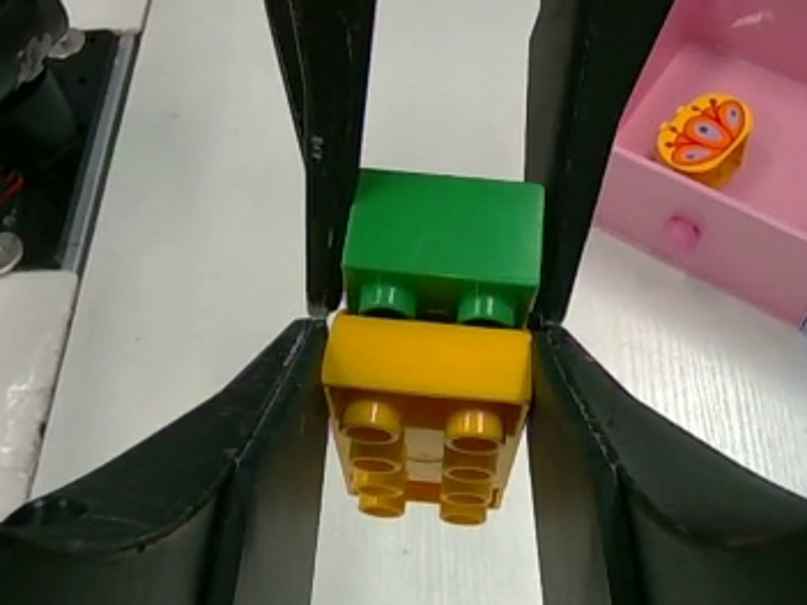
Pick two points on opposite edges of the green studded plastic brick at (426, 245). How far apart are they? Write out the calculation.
Real size ≈ 3.1 cm
Edge pixels: (347, 239), (539, 256)
Size in pixels = √((539 - 347)² + (256 - 239)²) = 193 px
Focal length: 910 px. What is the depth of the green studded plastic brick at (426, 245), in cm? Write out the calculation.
Depth = focal length × real size / size in pixels = 910 × 3.1 / 193 = 14.6 cm
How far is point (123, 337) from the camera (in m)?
0.508
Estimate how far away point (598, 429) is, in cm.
9.6
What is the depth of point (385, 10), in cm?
64.5
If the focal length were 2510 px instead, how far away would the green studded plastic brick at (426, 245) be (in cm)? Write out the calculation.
Depth = focal length × real size / size in pixels = 2510 × 3.1 / 193 = 40.3 cm
